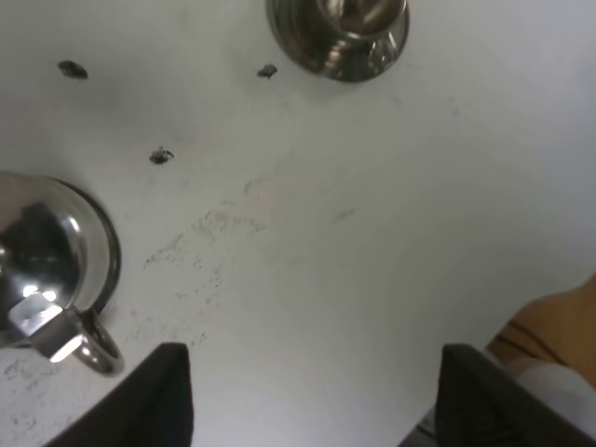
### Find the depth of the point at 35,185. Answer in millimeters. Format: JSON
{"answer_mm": 245}

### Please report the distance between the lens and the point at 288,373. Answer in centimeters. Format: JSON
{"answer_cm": 35.7}

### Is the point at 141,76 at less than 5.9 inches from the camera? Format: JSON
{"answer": false}

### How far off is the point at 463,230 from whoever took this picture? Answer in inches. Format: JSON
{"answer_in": 15.6}

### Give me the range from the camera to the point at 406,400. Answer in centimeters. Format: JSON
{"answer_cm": 37.5}

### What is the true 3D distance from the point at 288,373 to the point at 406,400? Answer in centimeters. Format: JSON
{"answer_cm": 8.3}

